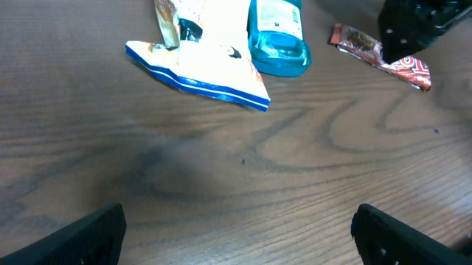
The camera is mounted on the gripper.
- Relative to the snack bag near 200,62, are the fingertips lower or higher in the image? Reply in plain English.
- In the image, the fingertips appear lower than the snack bag near 200,62.
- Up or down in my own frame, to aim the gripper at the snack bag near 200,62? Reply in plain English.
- In gripper coordinates, the vertical direction toward the snack bag near 200,62 is up.
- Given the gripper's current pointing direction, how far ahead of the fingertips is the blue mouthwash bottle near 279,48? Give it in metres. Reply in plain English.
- The approach depth from the fingertips to the blue mouthwash bottle near 279,48 is about 0.211 m.
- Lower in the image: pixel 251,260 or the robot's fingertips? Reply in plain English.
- In the image, pixel 251,260 appears lower than the robot's fingertips.
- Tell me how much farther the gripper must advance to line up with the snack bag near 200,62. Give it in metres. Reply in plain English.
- Along where the gripper points, the separation between its tips and the snack bag near 200,62 is 0.151 m.
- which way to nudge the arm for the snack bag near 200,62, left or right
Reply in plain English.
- With respect to the fingers, the snack bag near 200,62 is located on the left.
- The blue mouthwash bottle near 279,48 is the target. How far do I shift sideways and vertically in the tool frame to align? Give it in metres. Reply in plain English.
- To center the blue mouthwash bottle near 279,48 on the tool axis, the gripper moves 0.046 m right and 0.039 m up.
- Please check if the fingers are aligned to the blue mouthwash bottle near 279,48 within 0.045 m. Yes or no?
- No
